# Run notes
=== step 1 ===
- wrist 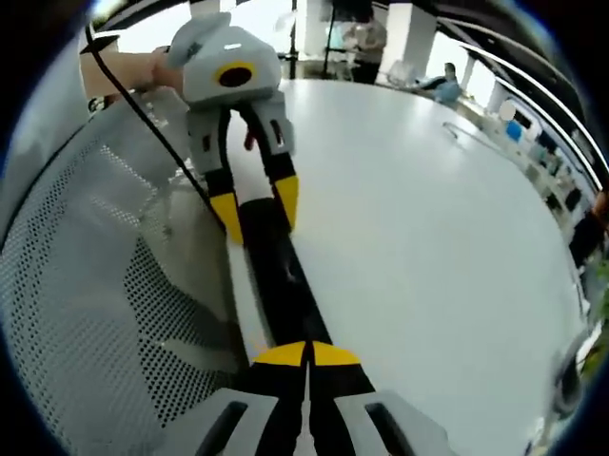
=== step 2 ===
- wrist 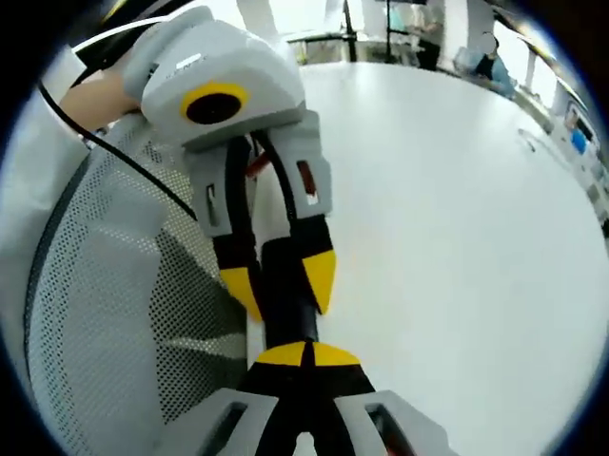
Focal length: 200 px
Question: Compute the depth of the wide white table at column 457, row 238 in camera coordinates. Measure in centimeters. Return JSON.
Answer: {"estimate_cm": 14.9}

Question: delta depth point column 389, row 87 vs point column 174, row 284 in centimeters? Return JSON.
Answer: {"estimate_cm": 15.0}

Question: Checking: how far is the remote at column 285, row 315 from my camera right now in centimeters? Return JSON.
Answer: {"estimate_cm": 12.9}

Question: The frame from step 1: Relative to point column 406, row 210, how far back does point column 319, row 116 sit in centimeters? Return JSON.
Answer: {"estimate_cm": 13.0}

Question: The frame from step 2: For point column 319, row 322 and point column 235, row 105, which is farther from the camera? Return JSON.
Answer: {"estimate": "point column 319, row 322"}

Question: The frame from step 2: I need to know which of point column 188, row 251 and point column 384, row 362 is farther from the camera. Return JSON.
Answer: {"estimate": "point column 188, row 251"}

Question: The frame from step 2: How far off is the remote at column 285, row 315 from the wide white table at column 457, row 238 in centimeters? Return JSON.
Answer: {"estimate_cm": 16.6}

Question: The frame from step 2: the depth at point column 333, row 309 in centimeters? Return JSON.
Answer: {"estimate_cm": 14.3}

